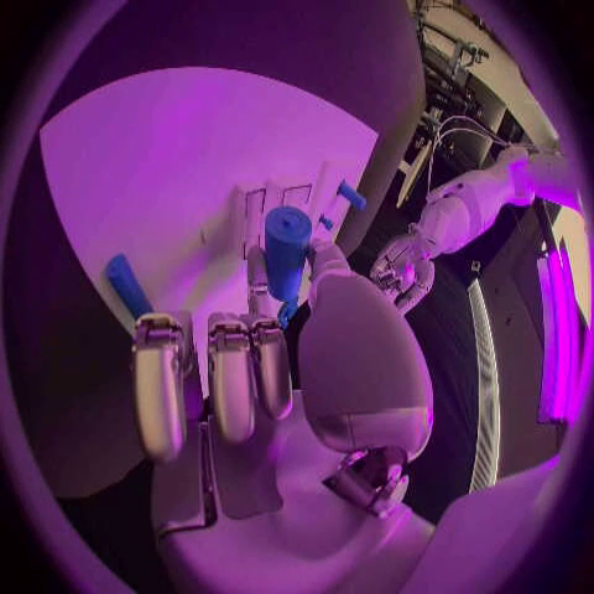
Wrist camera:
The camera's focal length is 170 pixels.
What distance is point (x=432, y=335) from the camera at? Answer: 108.3 centimetres.
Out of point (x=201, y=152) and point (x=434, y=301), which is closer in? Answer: Point (x=201, y=152).
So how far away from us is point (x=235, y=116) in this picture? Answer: 8.0 centimetres.
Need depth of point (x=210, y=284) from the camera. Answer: 15.0 centimetres.
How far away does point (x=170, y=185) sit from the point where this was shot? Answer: 7.5 centimetres.
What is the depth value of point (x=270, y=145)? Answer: 11.2 centimetres.
